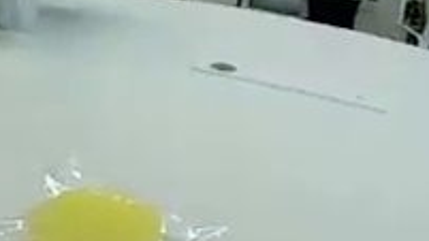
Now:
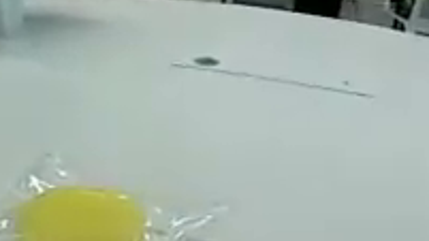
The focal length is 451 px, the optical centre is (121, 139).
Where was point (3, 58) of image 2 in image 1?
[19, 51]
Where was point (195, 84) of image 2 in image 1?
[211, 89]
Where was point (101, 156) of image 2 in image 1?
[116, 159]
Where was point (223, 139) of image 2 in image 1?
[238, 149]
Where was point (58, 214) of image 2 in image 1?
[75, 219]
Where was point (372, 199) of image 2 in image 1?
[383, 218]
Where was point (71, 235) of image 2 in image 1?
out of view
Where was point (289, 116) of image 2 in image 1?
[304, 128]
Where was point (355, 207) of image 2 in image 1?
[366, 226]
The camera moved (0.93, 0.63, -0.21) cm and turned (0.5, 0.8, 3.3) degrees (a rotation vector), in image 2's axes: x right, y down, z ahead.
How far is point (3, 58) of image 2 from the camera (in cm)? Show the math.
Match in image 1: (19, 51)
Lens distortion: small
Corrected for the turn = (19, 51) rotated by (-0.5, -0.8, -3.3) degrees = (8, 61)
Parallax in x = 8 - 3 = 5 px, too small to triangulate
Depth: about 68.4 cm
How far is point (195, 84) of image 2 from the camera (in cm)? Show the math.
Match in image 1: (211, 89)
Lens distortion: small
Corrected for the turn = (211, 89) rotated by (-0.5, -0.8, -3.3) degrees = (201, 88)
Parallax in x = 201 - 195 = 6 px, too small to triangulate
Depth: about 56.9 cm
